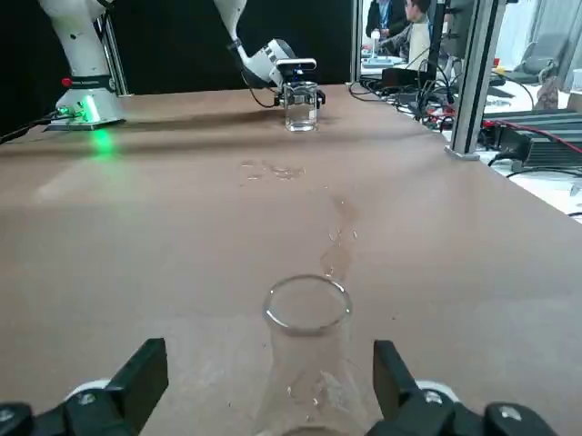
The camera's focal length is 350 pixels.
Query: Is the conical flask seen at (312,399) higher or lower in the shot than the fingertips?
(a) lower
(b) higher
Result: a
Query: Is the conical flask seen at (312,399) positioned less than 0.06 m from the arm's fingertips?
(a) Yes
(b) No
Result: b
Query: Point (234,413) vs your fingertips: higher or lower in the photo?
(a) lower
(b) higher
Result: a
